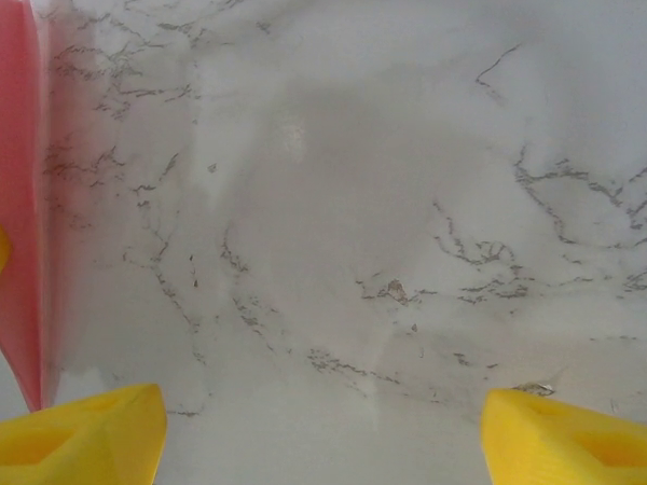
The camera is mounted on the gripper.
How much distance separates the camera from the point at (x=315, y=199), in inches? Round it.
6 inches.
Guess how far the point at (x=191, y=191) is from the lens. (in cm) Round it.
17 centimeters.
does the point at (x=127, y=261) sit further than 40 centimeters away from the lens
No.
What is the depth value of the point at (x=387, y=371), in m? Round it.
0.13 meters.
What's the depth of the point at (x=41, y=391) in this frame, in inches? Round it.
8 inches.
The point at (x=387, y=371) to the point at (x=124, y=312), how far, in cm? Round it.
12 centimeters.
